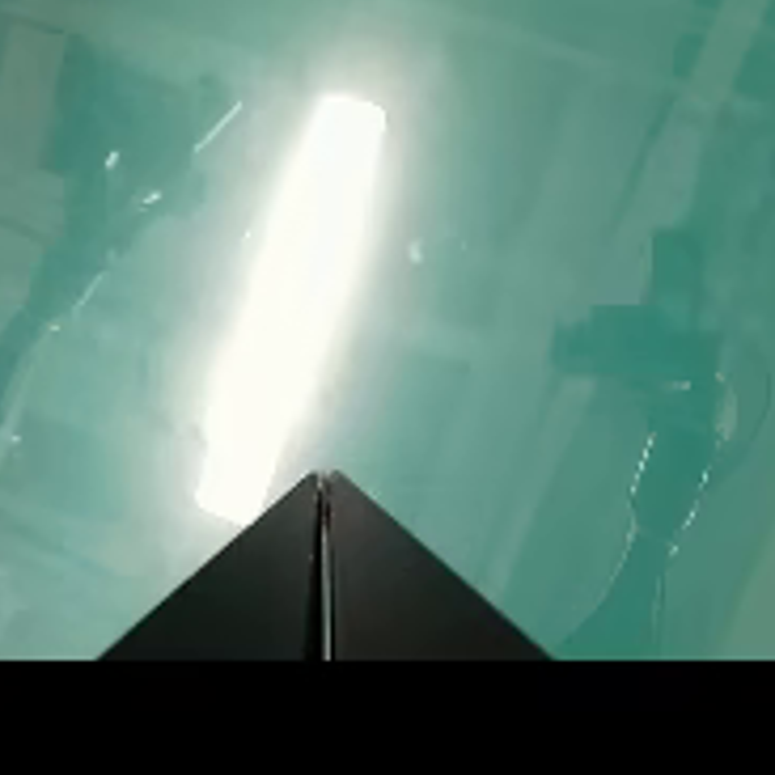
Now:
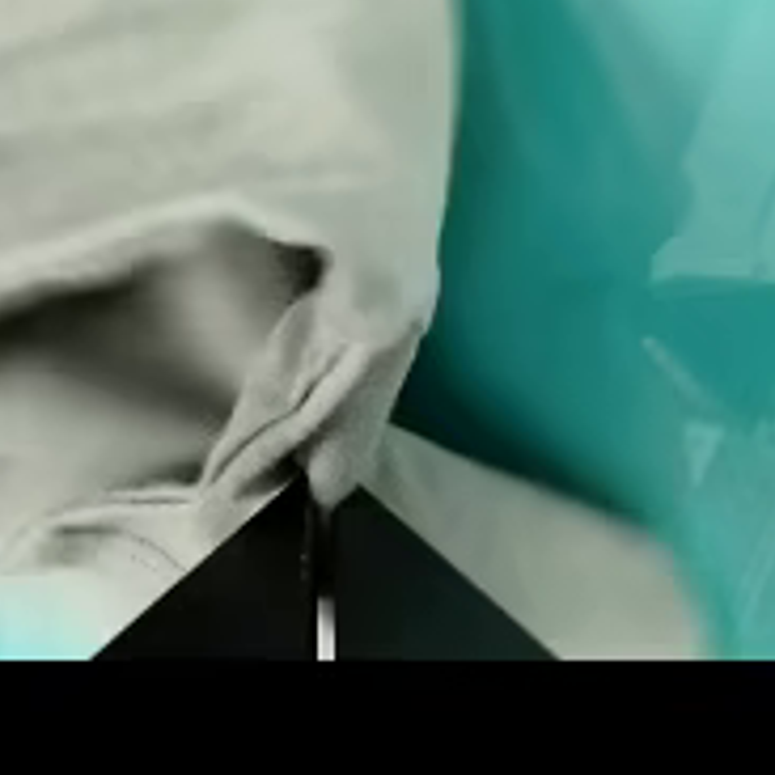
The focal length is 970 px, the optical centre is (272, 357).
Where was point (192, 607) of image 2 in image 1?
on the gripper
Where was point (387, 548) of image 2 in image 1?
on the gripper
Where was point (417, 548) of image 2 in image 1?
on the gripper
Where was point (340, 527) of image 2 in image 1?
on the gripper
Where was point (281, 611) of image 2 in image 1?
on the gripper
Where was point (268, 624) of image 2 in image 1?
on the gripper
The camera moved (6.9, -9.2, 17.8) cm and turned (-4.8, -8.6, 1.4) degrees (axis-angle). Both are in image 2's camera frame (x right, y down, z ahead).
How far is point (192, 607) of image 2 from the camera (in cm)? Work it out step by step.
Same point in image 1: it moves with the camera, so can't triangulate
Depth by eye ≈ 11.5 cm
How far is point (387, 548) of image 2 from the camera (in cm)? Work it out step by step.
Same point in image 1: it moves with the camera, so can't triangulate
Depth by eye ≈ 13.6 cm
